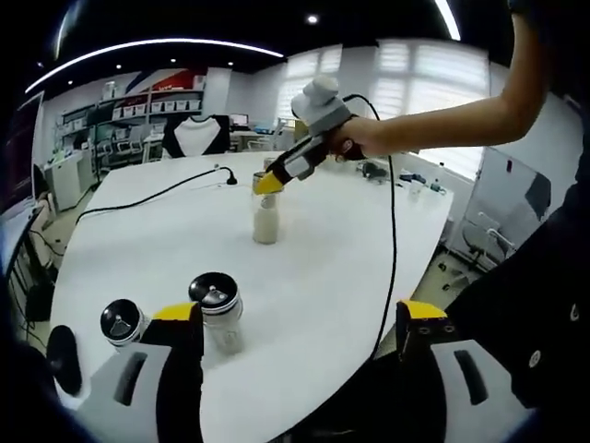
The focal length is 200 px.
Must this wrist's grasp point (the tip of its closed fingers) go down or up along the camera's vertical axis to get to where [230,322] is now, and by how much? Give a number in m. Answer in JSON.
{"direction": "down", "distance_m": 0.034}

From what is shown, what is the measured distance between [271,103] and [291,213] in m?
4.553

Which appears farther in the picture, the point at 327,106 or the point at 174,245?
the point at 174,245

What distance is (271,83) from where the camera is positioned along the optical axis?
12.765ft

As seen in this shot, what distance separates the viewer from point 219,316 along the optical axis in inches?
4.97

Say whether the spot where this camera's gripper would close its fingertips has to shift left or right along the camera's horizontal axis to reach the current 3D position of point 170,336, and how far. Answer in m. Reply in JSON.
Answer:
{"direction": "left", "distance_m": 0.056}

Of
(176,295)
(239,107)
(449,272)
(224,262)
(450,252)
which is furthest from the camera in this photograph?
(239,107)

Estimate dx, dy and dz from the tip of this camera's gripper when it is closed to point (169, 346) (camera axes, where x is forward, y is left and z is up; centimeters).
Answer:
(-7.0, 5.4, -0.3)

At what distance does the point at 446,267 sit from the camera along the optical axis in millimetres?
1611

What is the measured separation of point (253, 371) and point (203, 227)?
300mm

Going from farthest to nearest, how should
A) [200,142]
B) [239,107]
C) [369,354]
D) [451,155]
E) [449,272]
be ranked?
[239,107] → [451,155] → [449,272] → [200,142] → [369,354]

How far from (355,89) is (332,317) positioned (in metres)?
3.183

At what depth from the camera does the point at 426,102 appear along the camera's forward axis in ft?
5.680

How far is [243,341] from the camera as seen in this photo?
18.0 centimetres

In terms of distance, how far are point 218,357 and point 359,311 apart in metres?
0.191

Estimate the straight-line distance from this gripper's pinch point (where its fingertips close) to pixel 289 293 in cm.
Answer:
14.5

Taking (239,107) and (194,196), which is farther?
(239,107)

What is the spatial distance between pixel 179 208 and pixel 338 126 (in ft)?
1.357

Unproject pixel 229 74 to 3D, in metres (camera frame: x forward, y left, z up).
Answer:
(3.859, 1.942, 3.891)

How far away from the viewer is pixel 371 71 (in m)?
2.129

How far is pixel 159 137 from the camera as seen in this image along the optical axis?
2.142 metres

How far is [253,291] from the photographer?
0.823ft

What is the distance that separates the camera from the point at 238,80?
4.139 meters

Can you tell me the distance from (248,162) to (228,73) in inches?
194.24

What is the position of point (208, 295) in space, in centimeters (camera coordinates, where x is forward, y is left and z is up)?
(13.0, 7.2, -5.9)

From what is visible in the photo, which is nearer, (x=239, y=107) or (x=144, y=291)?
(x=144, y=291)

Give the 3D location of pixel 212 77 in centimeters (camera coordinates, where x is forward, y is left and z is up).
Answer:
(363.2, 231.1, 369.4)
